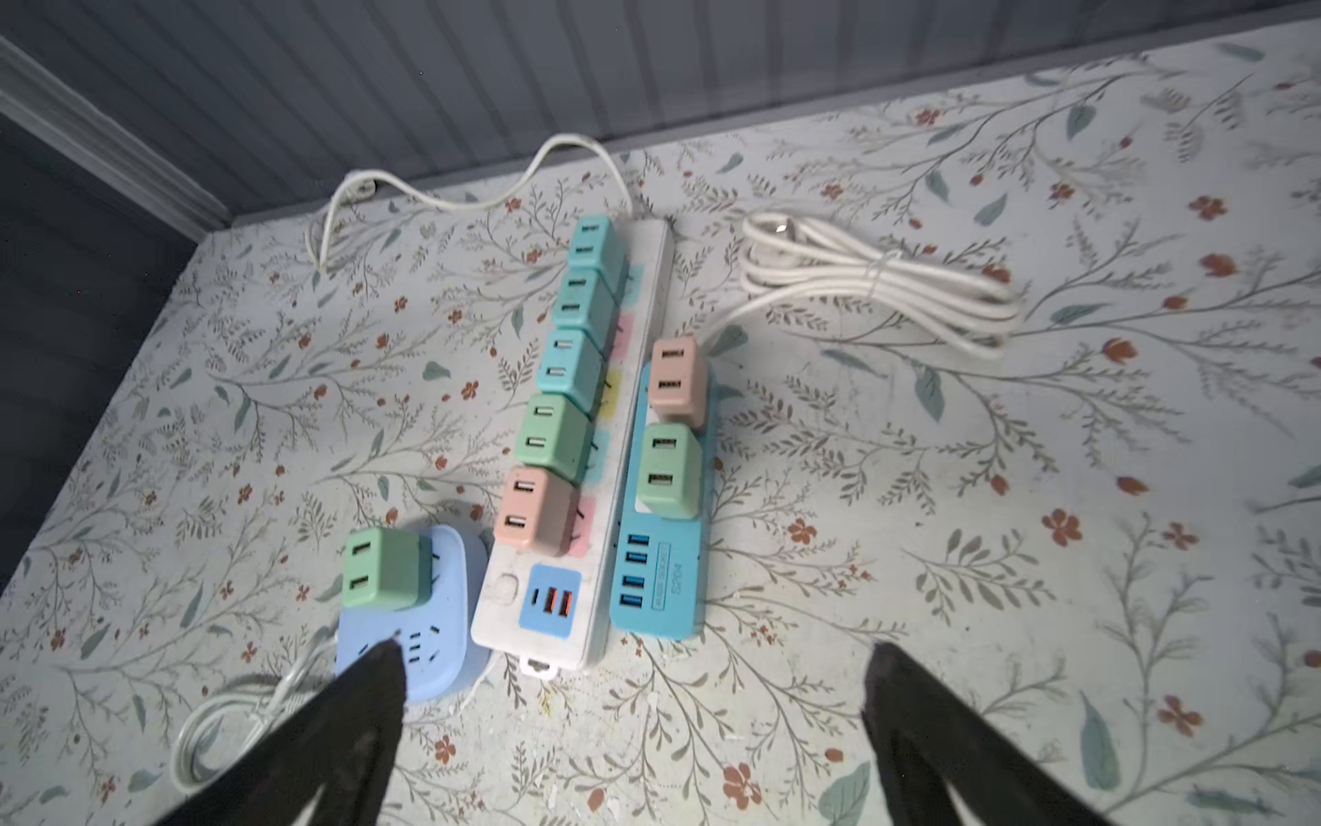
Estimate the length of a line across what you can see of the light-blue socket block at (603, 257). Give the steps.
Real size ~ 4.4 cm
Opposite edges: (569, 250), (627, 262)
Size in pixels = sqrt((627 - 569)**2 + (262 - 250)**2) = 59 px
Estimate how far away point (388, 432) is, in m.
0.40
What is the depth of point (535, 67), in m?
0.44
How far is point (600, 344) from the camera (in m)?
0.31
